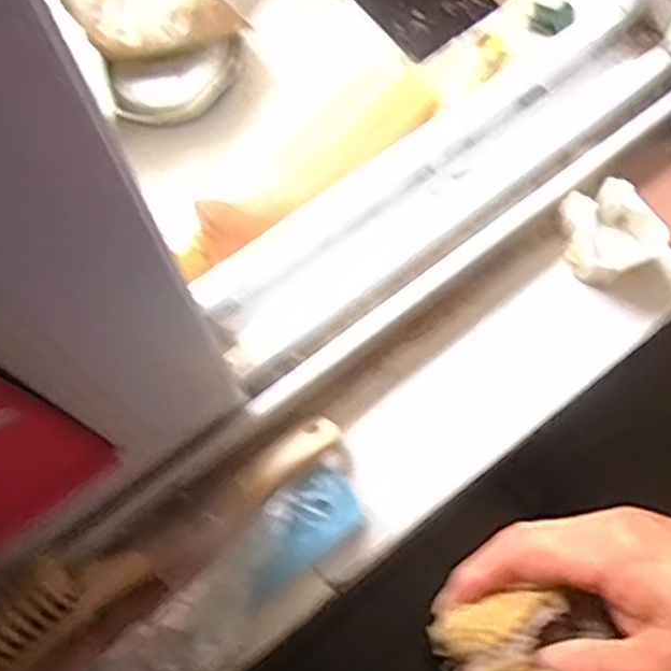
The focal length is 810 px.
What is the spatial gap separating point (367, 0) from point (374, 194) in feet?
4.714

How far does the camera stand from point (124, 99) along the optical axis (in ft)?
5.238

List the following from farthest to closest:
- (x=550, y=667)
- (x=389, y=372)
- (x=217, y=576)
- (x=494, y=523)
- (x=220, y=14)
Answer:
(x=220, y=14), (x=494, y=523), (x=389, y=372), (x=217, y=576), (x=550, y=667)

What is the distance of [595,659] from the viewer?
0.314 m

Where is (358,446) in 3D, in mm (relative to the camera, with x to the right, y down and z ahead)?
(13, 62, 453)

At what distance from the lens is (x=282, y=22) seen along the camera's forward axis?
180.7 centimetres

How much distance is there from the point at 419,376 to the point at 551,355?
8.1cm

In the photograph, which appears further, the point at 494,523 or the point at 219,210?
the point at 494,523

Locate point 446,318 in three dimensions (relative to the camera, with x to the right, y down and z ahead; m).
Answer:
(0.065, -0.010, 0.472)

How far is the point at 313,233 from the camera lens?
0.483 m

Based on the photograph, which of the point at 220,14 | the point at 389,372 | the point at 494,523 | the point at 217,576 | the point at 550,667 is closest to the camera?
the point at 550,667

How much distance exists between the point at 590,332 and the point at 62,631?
325 millimetres

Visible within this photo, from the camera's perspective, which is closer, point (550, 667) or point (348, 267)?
point (550, 667)

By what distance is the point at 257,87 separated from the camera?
1693mm

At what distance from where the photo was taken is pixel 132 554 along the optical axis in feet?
1.378

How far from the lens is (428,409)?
18.42 inches

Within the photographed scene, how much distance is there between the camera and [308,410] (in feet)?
1.455

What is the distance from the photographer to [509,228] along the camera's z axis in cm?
47.7

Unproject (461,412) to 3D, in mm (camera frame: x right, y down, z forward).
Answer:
(74, 45, 471)

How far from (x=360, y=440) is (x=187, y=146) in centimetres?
132.0

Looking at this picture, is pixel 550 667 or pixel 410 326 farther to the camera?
pixel 410 326

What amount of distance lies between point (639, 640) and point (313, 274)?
0.878 ft

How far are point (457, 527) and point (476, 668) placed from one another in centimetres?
93.7
